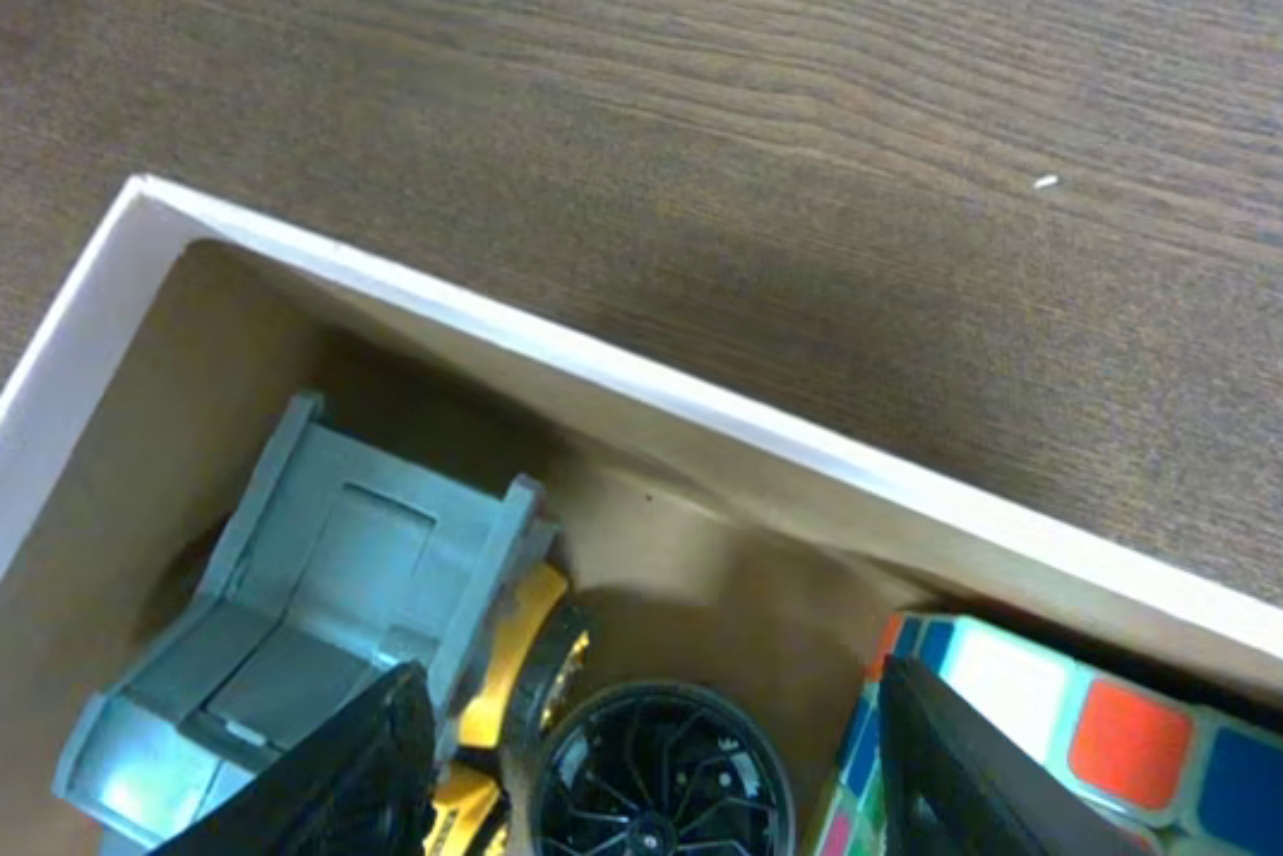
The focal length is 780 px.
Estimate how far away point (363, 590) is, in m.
0.126
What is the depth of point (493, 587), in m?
0.126
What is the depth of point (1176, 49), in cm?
20.6
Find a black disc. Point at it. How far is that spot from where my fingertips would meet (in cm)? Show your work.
Where the fingertips would meet: pixel (632, 707), depth ≈ 9.5 cm
Black disc: pixel (659, 785), depth ≈ 15.2 cm
Ahead = object depth − fingertip depth = 15.2 − 9.5 = 5.7 cm
Right of the fingertips ≈ 0.5 cm
Down from the fingertips ≈ 3.7 cm
Straight-line distance = √(ahead² + right² + down²) = √(5.7² + 0.5² + 3.7²) = 6.8 cm
